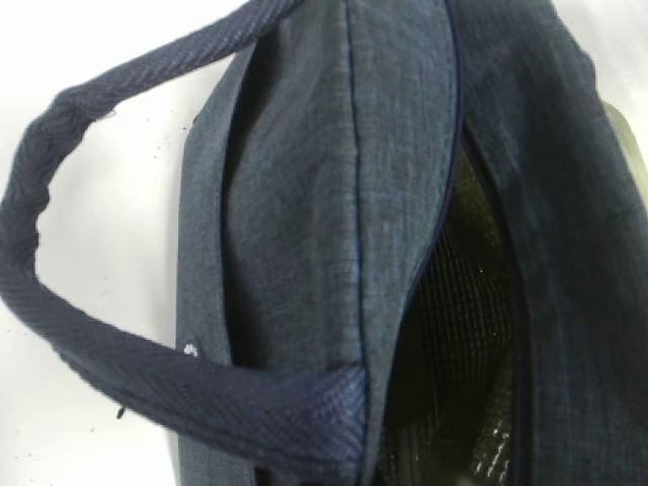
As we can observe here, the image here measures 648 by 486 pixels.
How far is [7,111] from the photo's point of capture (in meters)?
0.323

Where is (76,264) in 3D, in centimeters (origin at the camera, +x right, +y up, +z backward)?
(-15.1, -2.3, -30.5)

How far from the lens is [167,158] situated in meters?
0.338

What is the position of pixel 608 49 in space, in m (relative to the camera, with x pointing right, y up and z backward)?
(0.272, 0.170, -0.481)

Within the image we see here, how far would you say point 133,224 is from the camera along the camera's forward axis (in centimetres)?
32.1

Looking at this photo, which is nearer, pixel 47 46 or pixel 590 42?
pixel 47 46

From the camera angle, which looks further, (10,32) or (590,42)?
(590,42)

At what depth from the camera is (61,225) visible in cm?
31.0

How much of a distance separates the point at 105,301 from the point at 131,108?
0.131 metres

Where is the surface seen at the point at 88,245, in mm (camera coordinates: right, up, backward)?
(-146, -12, -310)

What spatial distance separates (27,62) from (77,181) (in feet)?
0.303

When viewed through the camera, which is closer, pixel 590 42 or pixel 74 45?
pixel 74 45

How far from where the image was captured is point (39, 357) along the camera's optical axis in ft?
0.937

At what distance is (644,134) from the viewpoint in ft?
1.497

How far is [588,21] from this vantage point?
1.597 feet

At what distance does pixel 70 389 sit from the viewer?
0.933ft

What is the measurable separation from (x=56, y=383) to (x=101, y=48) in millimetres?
224

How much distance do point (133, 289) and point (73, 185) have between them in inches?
3.04

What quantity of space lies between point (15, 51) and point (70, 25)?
0.040m

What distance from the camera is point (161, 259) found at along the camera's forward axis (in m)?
0.318

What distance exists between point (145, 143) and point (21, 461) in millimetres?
199
